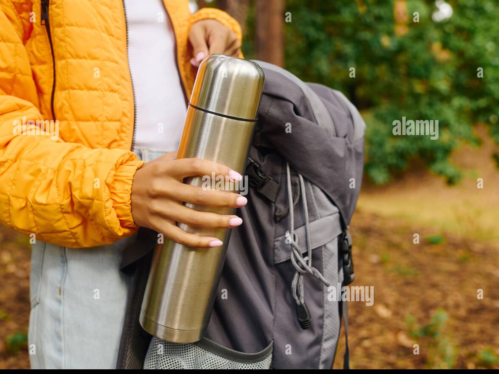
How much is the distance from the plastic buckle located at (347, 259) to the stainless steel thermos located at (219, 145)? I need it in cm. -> Approximately 26.6 cm.
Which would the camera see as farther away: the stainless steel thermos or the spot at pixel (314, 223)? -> The spot at pixel (314, 223).
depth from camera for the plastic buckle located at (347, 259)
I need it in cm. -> Approximately 81.5 cm.
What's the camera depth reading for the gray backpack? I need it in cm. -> Approximately 75.2 cm.
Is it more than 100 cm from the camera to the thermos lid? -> No.
